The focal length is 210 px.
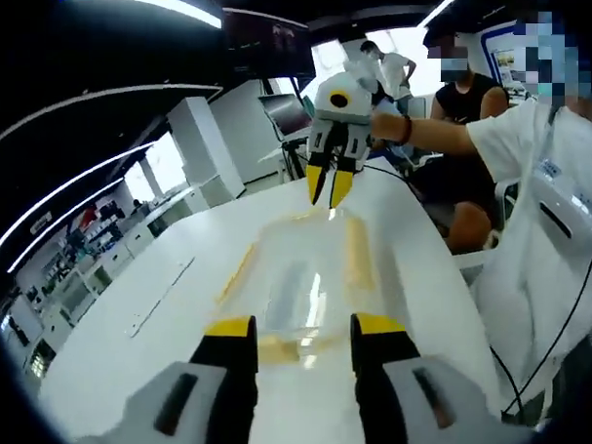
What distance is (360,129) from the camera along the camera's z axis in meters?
0.256

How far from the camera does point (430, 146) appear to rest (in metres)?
0.326

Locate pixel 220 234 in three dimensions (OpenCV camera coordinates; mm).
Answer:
(-235, 40, 613)

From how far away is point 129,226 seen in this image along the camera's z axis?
8.574 ft

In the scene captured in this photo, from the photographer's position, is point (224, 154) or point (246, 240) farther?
point (224, 154)

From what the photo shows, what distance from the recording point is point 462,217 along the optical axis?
583 millimetres

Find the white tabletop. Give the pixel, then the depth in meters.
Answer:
(149, 339), 0.272 meters

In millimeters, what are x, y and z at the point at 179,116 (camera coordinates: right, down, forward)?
(-2558, -2296, 3556)

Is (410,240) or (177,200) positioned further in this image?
(177,200)

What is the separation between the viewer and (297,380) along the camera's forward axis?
0.530 ft

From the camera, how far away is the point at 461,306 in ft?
0.492

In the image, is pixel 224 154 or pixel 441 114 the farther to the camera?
pixel 224 154

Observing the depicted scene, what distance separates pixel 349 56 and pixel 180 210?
15.070ft

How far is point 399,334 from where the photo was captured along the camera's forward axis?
0.250 ft

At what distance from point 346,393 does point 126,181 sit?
6987 millimetres

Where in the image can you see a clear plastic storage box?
(300,280)

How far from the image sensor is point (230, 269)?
404mm

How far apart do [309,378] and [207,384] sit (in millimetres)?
156

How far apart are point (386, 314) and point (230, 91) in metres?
5.251
